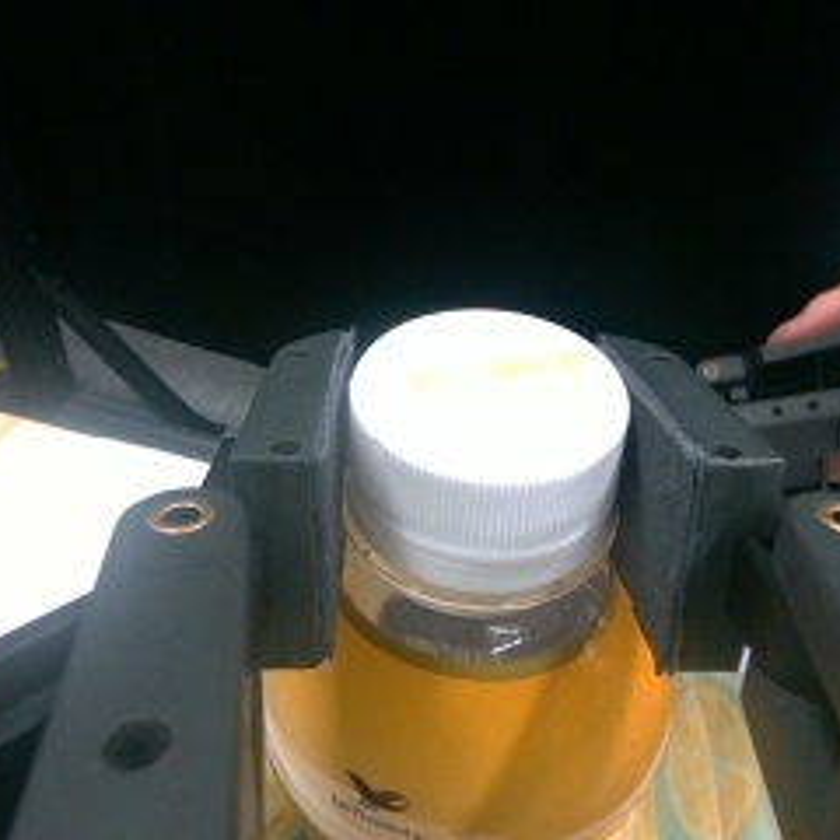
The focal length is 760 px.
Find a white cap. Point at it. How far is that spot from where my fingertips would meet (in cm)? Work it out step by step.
Where the fingertips would meet: at (453, 387), depth ≈ 10.8 cm
White cap: at (488, 411), depth ≈ 9.2 cm
Forward = object depth − fingertip depth = 9.2 − 10.8 = -1.6 cm
Right of the fingertips ≈ 0.4 cm
Down from the fingertips ≈ 0.4 cm
Distance = √(forward² + right² + down²) = √((-1.6)² + 0.4² + 0.4²) = 1.7 cm
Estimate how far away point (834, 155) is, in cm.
83.0
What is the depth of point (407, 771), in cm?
9.3
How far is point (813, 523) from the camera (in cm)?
7.4
